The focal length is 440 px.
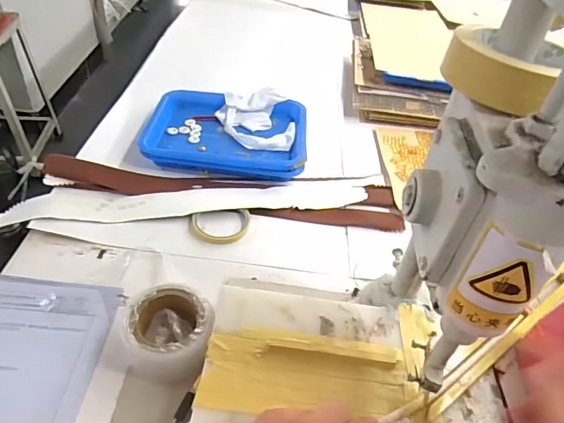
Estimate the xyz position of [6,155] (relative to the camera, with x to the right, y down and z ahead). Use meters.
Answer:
(-0.985, -0.199, 1.527)

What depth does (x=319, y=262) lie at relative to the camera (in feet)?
2.077

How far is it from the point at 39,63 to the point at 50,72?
88 mm

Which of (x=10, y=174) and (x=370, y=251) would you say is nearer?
(x=370, y=251)

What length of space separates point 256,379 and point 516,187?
29.6 centimetres

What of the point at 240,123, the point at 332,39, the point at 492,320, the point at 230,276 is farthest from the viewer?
the point at 332,39

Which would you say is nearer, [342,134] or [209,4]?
[342,134]

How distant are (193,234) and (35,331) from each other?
0.235m

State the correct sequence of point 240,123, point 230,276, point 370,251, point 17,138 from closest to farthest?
point 230,276, point 370,251, point 240,123, point 17,138

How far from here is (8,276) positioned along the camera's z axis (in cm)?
56.2

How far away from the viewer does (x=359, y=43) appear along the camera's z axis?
1.072 meters

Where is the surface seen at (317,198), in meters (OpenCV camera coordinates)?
(0.057, -0.020, 0.716)

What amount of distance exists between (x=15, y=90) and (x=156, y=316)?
5.201ft

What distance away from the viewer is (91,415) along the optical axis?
1.452 ft

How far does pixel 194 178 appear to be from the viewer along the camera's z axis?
0.726 m

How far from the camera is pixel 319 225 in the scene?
0.685 meters

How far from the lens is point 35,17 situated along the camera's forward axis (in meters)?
1.650

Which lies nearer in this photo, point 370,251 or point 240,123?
point 370,251

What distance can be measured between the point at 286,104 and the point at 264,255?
1.166 feet

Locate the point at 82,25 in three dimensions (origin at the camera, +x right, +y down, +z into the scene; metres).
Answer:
(-0.935, -0.870, 2.016)

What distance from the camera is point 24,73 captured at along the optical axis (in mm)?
1660

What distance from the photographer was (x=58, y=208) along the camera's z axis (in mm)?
628

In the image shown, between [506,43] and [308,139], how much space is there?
1.721 ft
